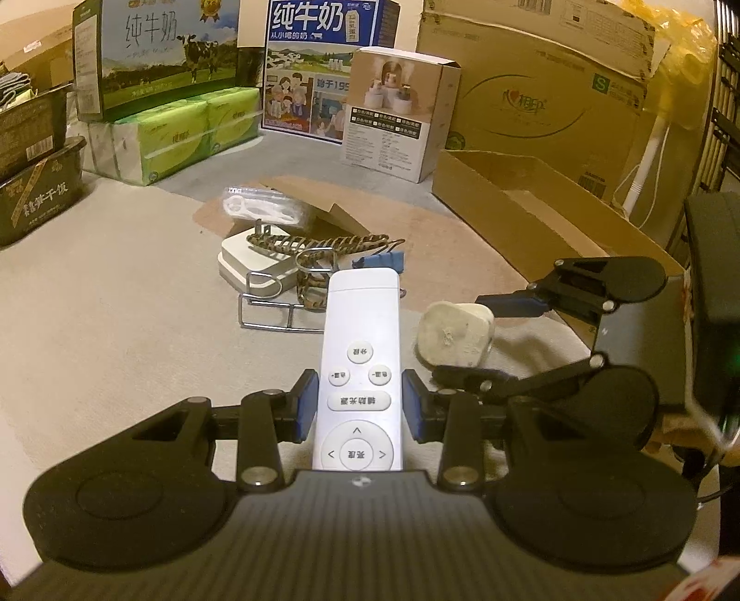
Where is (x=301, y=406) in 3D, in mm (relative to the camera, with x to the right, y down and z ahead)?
(-20, 37, 109)

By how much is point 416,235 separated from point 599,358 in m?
0.25

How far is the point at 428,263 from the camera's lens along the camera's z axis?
328mm

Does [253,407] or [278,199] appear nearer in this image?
[253,407]

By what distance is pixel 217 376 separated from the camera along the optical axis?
0.20m

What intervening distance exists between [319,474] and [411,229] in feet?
1.10

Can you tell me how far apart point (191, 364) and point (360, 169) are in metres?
0.38

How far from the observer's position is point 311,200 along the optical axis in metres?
0.28

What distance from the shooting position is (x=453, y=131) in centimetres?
53.2

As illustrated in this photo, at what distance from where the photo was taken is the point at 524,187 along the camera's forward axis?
1.701ft

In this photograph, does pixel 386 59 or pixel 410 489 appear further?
pixel 386 59

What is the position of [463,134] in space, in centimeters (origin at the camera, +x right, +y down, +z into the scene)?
(17.5, -27.1, 52.7)

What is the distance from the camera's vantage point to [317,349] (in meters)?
0.23

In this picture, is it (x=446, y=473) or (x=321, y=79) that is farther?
(x=321, y=79)

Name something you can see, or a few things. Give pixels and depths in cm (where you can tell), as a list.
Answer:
- clear bag [264,208]
- braided cord [319,243]
- white remote [357,370]: 14.9 cm
- white flat box [252,261]: 25.2 cm
- plug [456,335]: 21.6 cm
- wire rack [289,316]

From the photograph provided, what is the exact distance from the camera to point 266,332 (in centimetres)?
23.9

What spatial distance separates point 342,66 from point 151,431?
1.922 feet

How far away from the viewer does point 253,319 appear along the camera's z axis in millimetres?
246
